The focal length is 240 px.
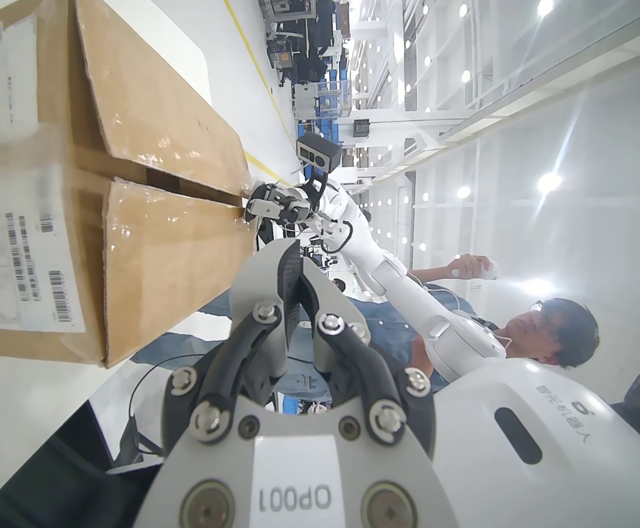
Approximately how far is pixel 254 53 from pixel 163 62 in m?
4.149

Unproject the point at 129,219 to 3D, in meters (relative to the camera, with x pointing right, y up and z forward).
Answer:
(-0.138, 0.032, 0.161)

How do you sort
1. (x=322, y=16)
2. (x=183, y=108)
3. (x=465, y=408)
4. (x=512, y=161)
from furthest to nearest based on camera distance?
(x=512, y=161) > (x=322, y=16) > (x=465, y=408) > (x=183, y=108)

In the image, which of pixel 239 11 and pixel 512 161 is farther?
pixel 512 161

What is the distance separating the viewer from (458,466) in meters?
0.284

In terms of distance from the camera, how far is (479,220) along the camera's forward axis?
21.916 feet

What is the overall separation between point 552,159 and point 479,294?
343.1cm

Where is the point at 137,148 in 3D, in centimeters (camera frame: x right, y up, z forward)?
(-13.7, 8.7, 16.5)

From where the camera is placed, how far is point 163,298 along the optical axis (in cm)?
20.0

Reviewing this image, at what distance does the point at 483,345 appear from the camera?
49.6cm

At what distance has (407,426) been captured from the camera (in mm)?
64

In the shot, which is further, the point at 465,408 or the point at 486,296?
the point at 486,296

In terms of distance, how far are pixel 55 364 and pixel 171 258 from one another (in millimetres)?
202

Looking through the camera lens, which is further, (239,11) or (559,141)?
(559,141)

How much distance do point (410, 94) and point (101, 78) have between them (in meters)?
8.928

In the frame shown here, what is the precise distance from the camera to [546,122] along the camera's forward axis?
502.1cm

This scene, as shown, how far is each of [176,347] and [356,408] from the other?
89.2 centimetres

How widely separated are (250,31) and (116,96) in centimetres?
422.7

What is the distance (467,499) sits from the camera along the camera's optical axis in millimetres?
254

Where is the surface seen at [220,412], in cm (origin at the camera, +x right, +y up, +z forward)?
(-2.6, -3.9, 6.1)

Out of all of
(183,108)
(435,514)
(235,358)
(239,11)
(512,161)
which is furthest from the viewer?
(512,161)

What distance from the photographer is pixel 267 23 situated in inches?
147.67

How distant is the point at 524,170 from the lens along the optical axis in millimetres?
5591
